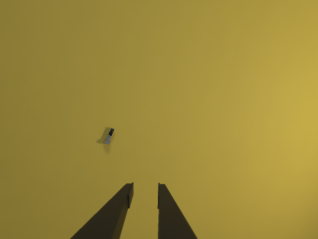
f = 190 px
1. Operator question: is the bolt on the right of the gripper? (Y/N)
N
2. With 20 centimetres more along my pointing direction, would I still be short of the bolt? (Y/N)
N
